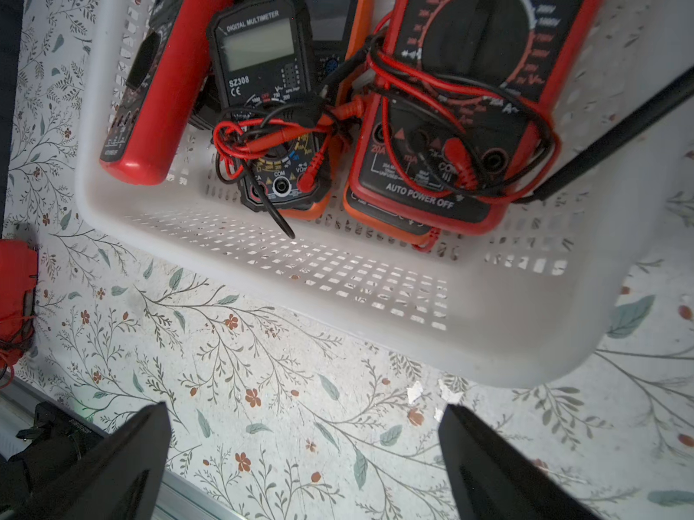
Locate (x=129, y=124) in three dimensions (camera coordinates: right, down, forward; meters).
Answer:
(-0.158, -0.092, 0.190)

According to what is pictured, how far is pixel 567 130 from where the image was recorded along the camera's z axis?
165 mm

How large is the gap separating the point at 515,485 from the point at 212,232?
230mm

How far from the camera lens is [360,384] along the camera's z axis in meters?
0.265

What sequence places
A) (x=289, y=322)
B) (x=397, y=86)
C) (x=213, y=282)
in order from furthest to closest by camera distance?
(x=213, y=282)
(x=289, y=322)
(x=397, y=86)

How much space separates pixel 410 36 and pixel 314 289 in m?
0.137

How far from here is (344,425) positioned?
0.268m

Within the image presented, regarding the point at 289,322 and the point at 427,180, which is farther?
the point at 289,322

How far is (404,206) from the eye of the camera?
17.8cm

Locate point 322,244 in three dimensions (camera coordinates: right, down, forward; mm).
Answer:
(-24, -13, 255)

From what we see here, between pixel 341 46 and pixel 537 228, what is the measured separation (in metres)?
0.181

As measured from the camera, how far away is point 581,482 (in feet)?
0.741

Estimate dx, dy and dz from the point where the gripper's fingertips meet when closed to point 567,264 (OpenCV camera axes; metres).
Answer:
(0.106, -0.047, 0.045)

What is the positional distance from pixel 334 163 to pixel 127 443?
199 mm

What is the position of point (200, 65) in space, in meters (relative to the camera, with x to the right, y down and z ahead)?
(-0.109, -0.135, 0.201)

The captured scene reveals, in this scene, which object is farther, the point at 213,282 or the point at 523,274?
the point at 213,282

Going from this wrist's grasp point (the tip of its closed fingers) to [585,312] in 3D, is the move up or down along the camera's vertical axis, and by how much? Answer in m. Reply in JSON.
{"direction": "up", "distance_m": 0.030}

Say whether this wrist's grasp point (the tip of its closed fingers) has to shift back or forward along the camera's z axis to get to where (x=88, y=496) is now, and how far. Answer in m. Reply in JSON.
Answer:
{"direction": "back", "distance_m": 0.035}

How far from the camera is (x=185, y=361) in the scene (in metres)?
0.317

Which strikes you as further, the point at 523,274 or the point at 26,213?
the point at 26,213

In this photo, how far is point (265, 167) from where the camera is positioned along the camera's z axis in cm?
19.9

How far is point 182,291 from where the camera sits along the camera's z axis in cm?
32.0

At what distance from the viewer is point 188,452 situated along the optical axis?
1.030 feet

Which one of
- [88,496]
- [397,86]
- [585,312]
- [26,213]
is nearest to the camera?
[88,496]

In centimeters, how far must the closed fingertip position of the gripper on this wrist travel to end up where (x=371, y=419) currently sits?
18.8

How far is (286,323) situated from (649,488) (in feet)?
0.886

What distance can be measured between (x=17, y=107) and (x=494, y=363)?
736 mm
